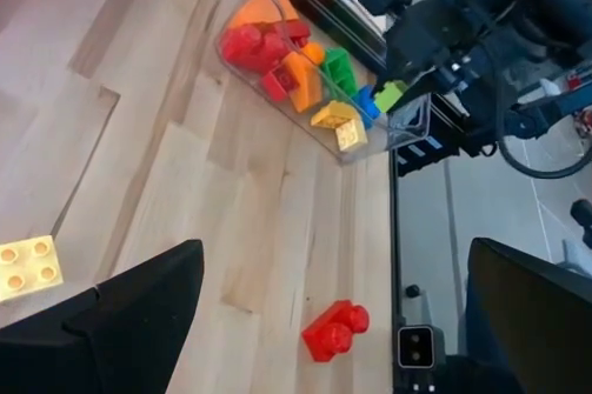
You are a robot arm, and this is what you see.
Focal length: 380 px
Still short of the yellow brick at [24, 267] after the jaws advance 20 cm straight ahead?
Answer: No
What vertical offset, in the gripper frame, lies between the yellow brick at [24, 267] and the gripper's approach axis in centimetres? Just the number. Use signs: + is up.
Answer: -6.6
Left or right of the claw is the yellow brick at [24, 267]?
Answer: left
